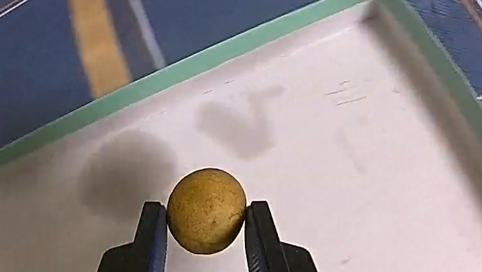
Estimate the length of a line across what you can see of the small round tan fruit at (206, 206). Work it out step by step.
True span ≈ 2.7 cm
Opposite edges: (206, 168), (206, 255)
Apparent span = 255 - 168 = 87 px
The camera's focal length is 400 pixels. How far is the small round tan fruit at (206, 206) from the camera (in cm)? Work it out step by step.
Distance from the camera = focal length · true span / apparent span = 400 · 2.7 / 87 = 12.4 cm
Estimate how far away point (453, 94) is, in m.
0.175
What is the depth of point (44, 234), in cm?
21.6
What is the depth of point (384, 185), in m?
0.182
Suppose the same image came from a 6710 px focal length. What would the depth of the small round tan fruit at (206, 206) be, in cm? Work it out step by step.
Distance from the camera = focal length · true span / apparent span = 6710 · 2.7 / 87 = 208.2 cm
